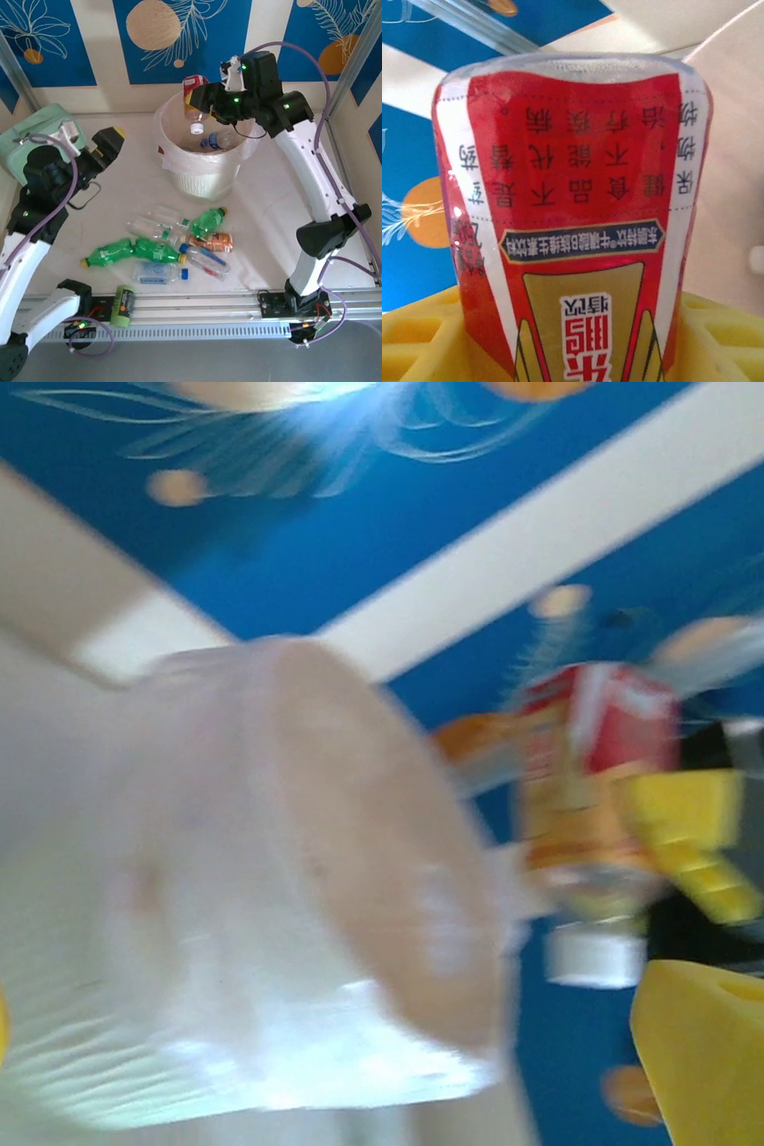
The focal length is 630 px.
**Question:** left or right of the gripper, the bin seen at 258,907? Format: JSON
**Answer:** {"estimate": "left"}

**Question:** How much approach distance remains between the fingertips and the red bottle seen at 589,780? Answer in millimetres. Format: JSON
**Answer:** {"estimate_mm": 154}

**Question:** Sideways adjustment for the red bottle seen at 589,780? Answer in millimetres. Format: JSON Use signs: + is right.
**Answer:** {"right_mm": 111}

**Question:** How far does the hand need to go straight ahead to be even with the bin seen at 258,907? Answer in millimetres. Format: JSON
**Answer:** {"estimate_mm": 126}

